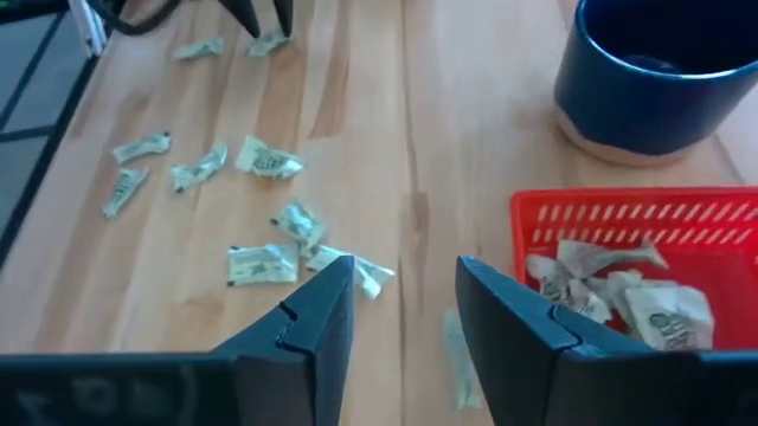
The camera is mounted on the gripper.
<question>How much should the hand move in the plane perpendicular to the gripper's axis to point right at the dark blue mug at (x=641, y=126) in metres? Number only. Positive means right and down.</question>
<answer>(0.149, -0.023)</answer>
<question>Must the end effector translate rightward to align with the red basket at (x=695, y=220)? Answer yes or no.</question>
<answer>Yes.</answer>
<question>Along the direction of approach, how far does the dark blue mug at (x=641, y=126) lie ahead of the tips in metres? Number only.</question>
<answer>0.138</answer>
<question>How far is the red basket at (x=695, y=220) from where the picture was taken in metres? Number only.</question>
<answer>0.212</answer>
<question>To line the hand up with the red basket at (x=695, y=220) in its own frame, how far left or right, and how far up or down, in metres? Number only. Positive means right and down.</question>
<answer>(0.167, 0.024)</answer>
